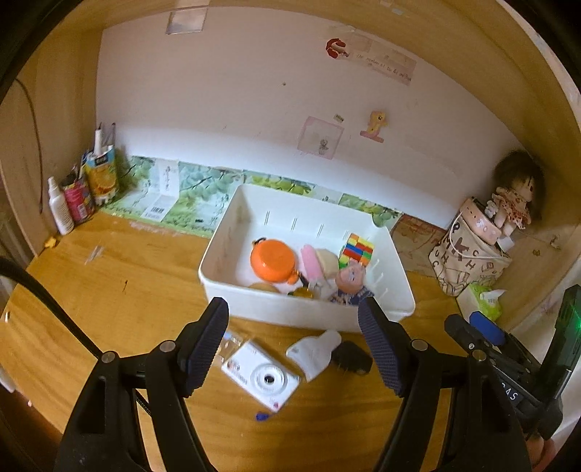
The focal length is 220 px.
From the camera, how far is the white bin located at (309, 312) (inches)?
The camera is 11.2 in from the white bin located at (309, 312).
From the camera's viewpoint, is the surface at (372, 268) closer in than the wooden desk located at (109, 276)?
no
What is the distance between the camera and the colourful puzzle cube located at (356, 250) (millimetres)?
410 mm or so.
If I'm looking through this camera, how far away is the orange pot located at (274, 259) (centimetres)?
Around 35.9 cm.
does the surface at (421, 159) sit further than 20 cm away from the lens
yes
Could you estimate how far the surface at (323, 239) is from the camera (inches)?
About 19.4 in from the camera.
